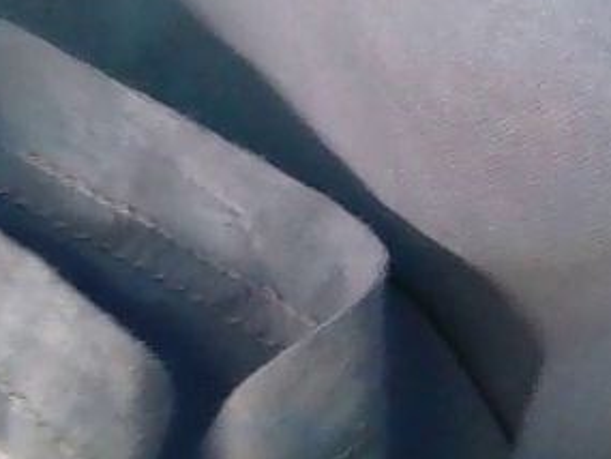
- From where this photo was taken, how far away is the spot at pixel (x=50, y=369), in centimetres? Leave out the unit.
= 10.3
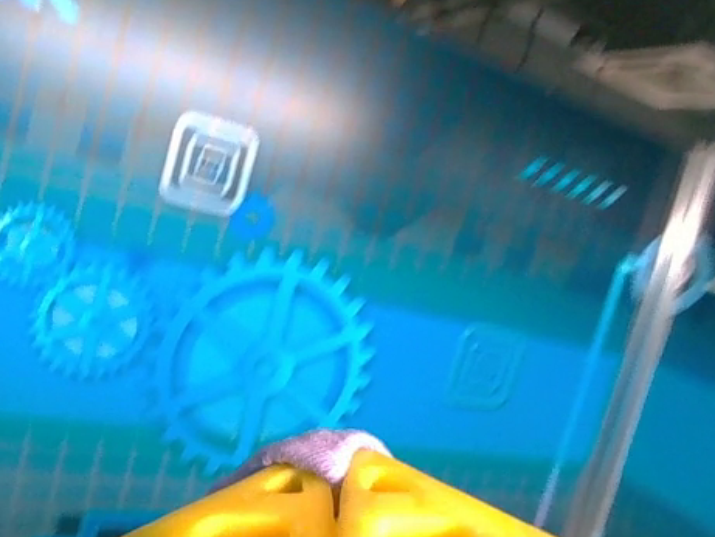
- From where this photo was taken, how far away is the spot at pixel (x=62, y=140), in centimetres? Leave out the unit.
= 57.4
